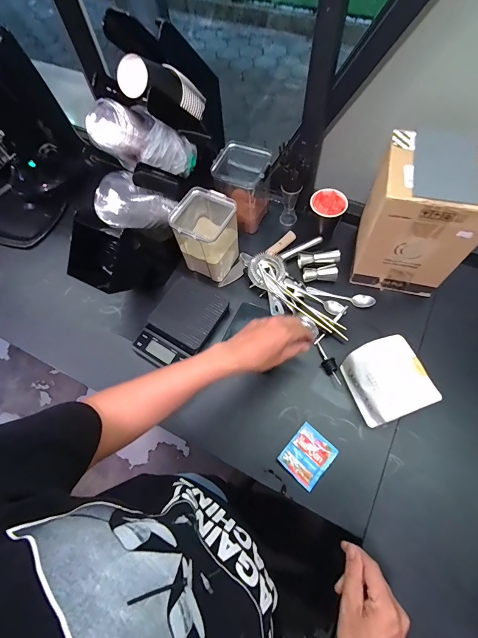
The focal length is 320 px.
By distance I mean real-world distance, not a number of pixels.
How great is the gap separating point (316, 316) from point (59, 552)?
56.1cm

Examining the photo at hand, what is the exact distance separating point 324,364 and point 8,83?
969 mm

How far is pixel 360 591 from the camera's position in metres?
0.39

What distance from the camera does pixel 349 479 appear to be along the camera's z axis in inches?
21.95

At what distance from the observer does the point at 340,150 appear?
0.73 metres

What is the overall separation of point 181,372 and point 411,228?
443 millimetres

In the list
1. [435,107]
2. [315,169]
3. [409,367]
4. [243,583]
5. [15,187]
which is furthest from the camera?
[15,187]

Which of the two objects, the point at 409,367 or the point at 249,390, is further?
the point at 249,390

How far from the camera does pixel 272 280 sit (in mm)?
687

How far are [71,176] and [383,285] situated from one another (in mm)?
855

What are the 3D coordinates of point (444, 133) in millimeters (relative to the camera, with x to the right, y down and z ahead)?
(406, -367, 626)

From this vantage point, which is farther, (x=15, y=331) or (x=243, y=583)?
(x=15, y=331)

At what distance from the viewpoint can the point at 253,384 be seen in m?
0.66

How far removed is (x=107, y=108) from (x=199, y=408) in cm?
53.4

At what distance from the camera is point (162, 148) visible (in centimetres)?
54.2

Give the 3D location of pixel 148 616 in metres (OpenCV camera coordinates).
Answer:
(-0.057, 0.187, 0.199)

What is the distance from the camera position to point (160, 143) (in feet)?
1.75

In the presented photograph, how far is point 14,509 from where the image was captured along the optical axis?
7.94 inches

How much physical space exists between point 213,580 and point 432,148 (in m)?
0.82

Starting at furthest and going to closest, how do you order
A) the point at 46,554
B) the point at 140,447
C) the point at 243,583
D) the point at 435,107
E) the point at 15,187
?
the point at 140,447
the point at 15,187
the point at 435,107
the point at 243,583
the point at 46,554

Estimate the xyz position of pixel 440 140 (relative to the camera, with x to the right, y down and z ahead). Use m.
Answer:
(0.406, -0.358, 0.636)

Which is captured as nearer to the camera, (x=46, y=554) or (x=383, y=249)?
(x=46, y=554)

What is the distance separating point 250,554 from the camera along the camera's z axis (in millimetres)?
421
